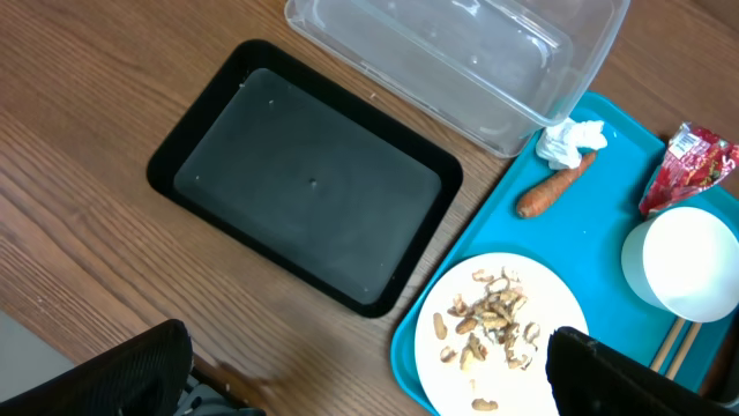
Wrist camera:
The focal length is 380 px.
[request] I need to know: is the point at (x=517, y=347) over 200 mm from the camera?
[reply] Yes.
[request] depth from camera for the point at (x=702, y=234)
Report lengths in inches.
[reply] Approximately 15.6 in.
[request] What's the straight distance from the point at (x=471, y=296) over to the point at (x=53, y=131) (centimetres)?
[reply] Approximately 46.0 cm.
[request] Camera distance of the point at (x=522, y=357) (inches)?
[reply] Approximately 14.9 in.
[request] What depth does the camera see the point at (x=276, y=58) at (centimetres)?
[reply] Approximately 40.1 cm.
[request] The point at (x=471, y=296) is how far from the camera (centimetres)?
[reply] Approximately 39.4 cm.
